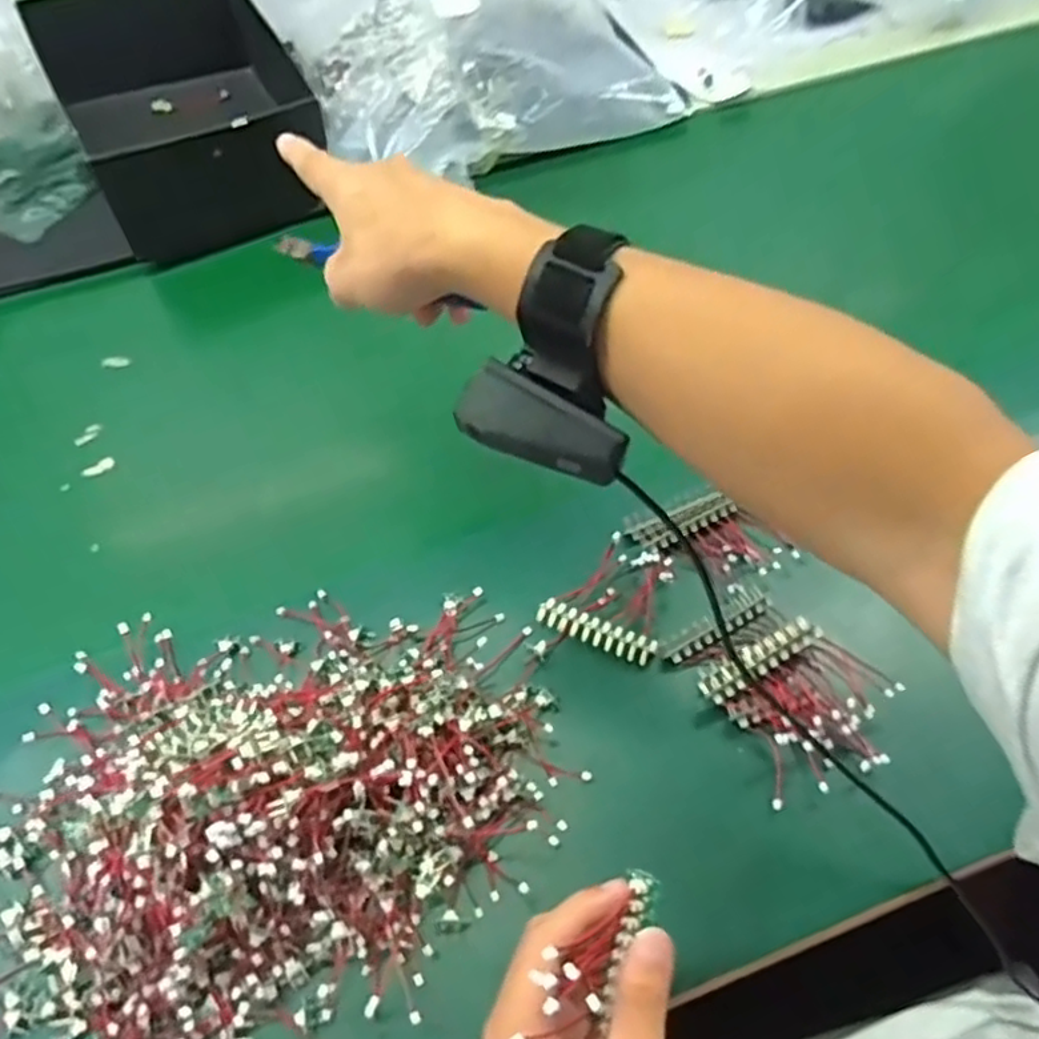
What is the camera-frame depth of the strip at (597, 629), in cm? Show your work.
Edges: (538, 608), (655, 657)
Physical span parallel to the image plane ≈ 7.6 cm
Span in the image = √((655 − 538)² + (657 − 608)²) = 127 px
Focal length ≈ 790 px
Distance from the camera = focal length × physical span / span in the image = 790 × 7.6 / 127 = 47.3 cm
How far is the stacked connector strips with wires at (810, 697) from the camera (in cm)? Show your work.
Edges: (777, 626), (871, 772)
Physical span parallel to the image plane ≈ 9.6 cm
Span in the image = √((871 − 777)² + (772 − 626)²) = 174 px
Distance from the camera = focal length × physical span / span in the image = 790 × 9.6 / 174 = 43.6 cm
